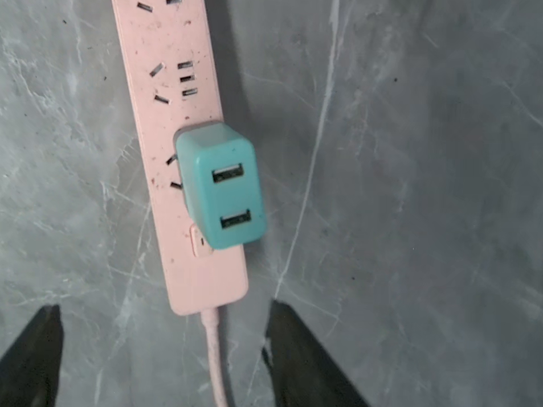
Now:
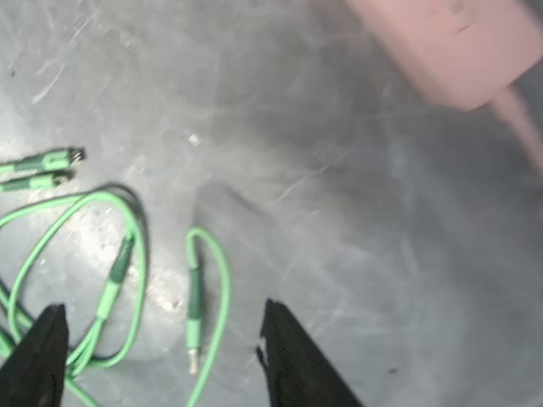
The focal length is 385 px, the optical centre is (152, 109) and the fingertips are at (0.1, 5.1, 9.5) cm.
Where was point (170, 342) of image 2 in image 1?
out of view
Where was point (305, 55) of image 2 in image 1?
[95, 199]
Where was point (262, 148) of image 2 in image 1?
[22, 257]
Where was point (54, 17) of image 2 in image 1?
out of view
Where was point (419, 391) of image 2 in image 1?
out of view
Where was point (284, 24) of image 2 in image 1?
[91, 164]
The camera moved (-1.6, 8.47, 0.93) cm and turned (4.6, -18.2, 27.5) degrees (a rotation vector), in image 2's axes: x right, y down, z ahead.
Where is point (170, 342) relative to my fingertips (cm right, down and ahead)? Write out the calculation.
In image 1: out of view, so can't triangulate
Depth by eye ~ 21.7 cm
Right of the camera ~ 1.0 cm
Down from the camera ~ 12.3 cm
Offset = (right, down, depth) - fingertips = (1.0, 12.3, 21.7) - (0.1, 5.1, 9.5) = (0.9, 7.2, 12.2) cm
Would closing now pinch that exact spot? no
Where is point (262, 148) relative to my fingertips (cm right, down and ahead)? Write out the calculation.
In image 1: (22, 257)
Lens distortion: small
Corrected for the turn = (22, 257) rotated by (-4.6, 18.2, -27.5) degrees = (232, 304)
Shift in y = 304 - 148 = 156 px
Pixels from centre = 304 - 109 = 195 px
Depth = (focal length * move down - pixels from centre * move ahead) / shift = (385 * 8.47 - 195 * 0.93) / 156 = (3260.95 - 181.35) / 156 = 3079.6 / 156 = 19.7 cm
Right of the camera = (x - centre x) * depth / focal length = (262 - 152) * 19.7 / 385 = 5.6 cm
Down from the camera = (y - centre y) * depth / focal length = (148 - 109) * 19.7 / 385 = 2.0 cm
Offset = (right, down, depth) - fingertips = (5.6, 2.0, 19.7) - (0.1, 5.1, 9.5) = (5.5, -3.1, 10.2) cm
Would closing now pinch that exact spot? no
